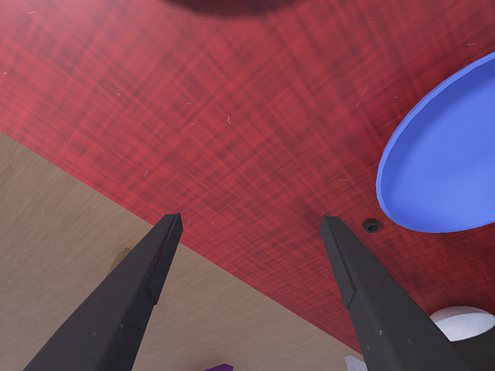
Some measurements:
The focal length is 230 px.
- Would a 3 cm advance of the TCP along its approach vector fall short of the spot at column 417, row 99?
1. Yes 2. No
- 1
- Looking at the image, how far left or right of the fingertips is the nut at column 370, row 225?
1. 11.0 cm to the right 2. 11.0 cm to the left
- 1
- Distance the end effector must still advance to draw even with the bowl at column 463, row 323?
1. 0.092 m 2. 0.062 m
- 1
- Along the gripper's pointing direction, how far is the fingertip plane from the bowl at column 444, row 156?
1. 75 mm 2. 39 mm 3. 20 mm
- 1
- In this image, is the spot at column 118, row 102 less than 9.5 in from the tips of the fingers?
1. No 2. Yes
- 2
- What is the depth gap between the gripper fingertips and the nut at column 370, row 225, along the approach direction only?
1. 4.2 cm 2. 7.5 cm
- 2
